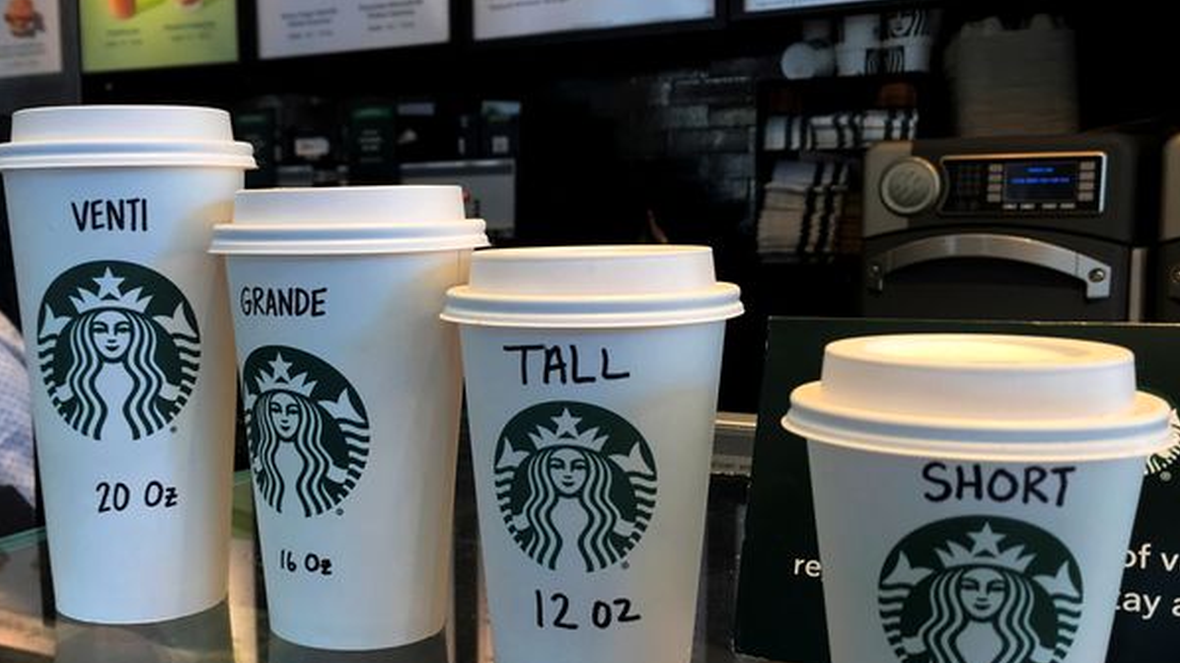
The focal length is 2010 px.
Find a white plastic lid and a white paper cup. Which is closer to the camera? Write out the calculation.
White plastic lid: pixel (979, 399), depth ≈ 49.4 cm
White paper cup: pixel (127, 348), depth ≈ 65.4 cm
Compare the depths: 49.4 < 65.4
Answer: white plastic lid
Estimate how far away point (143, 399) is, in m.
0.661
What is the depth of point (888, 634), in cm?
51.5
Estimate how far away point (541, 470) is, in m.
0.582
